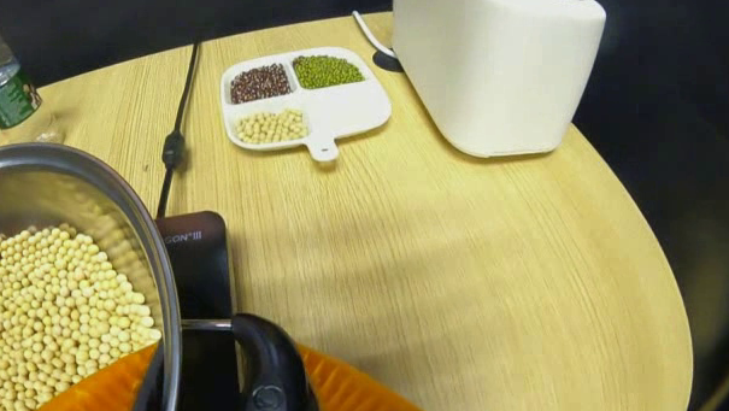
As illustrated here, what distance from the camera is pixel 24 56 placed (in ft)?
1.402

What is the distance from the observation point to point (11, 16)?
0.362 meters

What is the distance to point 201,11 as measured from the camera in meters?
0.504

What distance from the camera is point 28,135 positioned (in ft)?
0.965

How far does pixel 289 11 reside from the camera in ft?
1.821

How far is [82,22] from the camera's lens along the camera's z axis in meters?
0.433

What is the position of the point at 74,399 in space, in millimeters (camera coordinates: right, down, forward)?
(-73, 63, 75)

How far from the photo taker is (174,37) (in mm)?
524

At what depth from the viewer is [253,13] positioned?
539 millimetres

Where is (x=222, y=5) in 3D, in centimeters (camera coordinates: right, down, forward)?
(-18.7, -34.9, 50.8)
